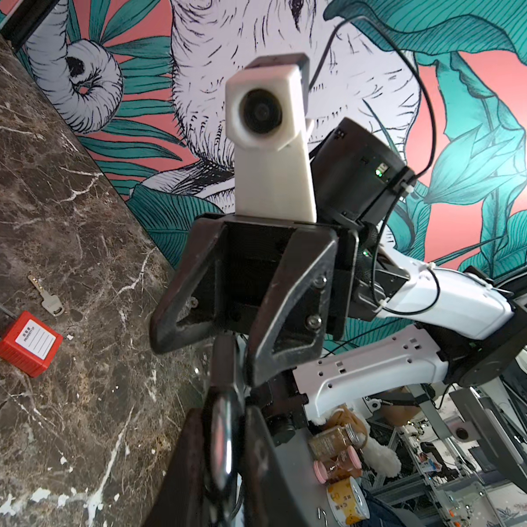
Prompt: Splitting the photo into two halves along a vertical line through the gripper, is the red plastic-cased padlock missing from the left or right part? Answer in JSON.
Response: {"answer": "right"}

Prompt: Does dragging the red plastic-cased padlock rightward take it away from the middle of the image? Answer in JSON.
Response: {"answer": "no"}

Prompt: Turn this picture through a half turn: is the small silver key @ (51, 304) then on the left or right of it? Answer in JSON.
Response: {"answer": "right"}

